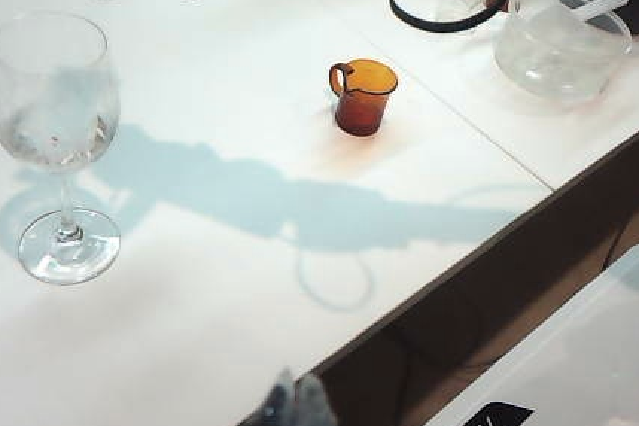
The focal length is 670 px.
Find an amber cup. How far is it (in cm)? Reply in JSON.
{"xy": [365, 82], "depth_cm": 69.0}
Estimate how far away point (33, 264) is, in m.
0.526
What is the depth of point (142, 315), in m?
0.518
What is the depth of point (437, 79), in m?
0.820
